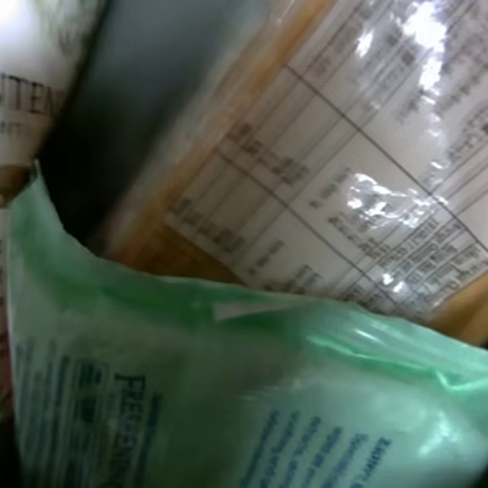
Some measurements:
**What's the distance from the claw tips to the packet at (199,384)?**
approx 3.9 cm

